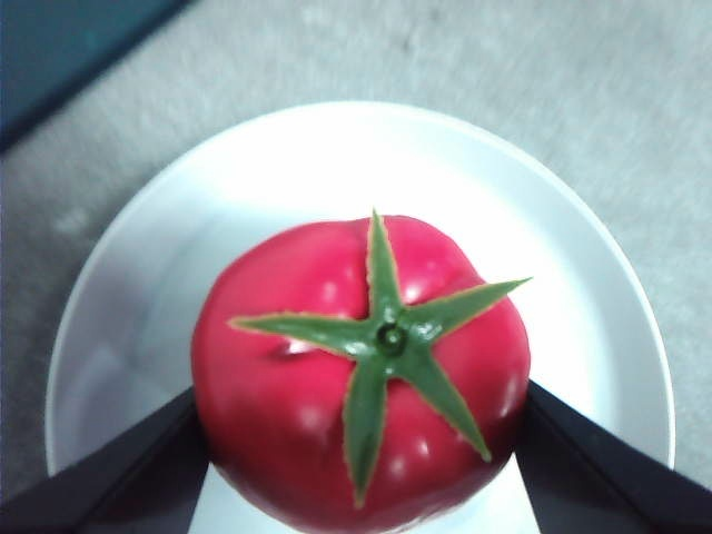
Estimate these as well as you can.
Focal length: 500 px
(1) Nearer to camera: the tomato at x=356, y=378, or the shallow white plate at x=334, y=167?
Solution: the tomato
(2) Guess how far the point at x=514, y=41 is from the lens.
Solution: 9.1 in
(3) Give me the depth of the point at x=485, y=364.
Solution: 4.5 in
(4) Is the point at x=445, y=441 or the point at x=239, y=144 the nearer one?
Solution: the point at x=445, y=441
(5) Looking at this photo, what's the depth of the point at x=640, y=379?
Solution: 6.9 in
